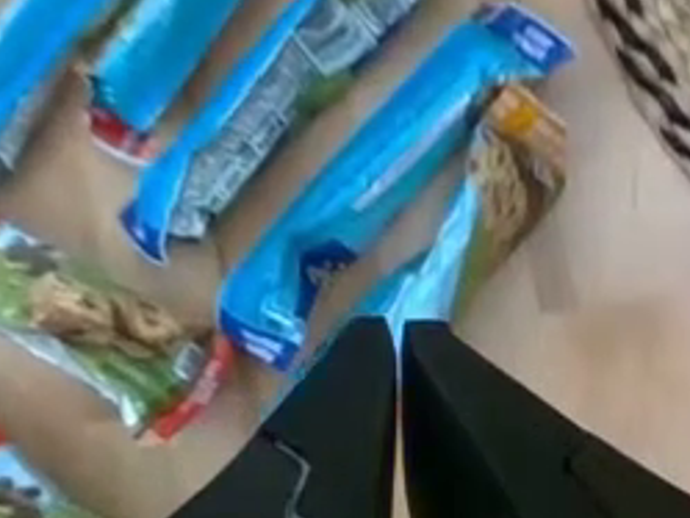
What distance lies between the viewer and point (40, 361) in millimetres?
284

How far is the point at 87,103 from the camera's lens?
28.5cm

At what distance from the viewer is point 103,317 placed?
261 millimetres

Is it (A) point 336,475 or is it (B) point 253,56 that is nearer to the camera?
(A) point 336,475

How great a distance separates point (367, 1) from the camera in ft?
0.841

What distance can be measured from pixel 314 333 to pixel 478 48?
0.098 metres

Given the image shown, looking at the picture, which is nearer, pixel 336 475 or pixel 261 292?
pixel 336 475

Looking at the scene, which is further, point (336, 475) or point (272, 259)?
point (272, 259)

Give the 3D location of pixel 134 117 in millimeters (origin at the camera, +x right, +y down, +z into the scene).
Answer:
(-64, -43, 268)

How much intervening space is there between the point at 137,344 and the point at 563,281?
0.418ft

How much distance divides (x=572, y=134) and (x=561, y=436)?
0.211m

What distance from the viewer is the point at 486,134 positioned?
0.815ft

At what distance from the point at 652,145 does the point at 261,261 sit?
0.122 metres

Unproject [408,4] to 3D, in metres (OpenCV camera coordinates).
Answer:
(0.018, -0.074, 0.258)

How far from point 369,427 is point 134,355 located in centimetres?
19.4

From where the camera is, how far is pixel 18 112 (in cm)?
27.1

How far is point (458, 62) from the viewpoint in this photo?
0.253 metres

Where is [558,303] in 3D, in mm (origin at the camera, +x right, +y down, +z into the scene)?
(63, 13, 272)

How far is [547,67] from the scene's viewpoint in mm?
252

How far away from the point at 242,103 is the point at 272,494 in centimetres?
20.2

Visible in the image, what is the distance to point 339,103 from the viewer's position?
27.7 cm
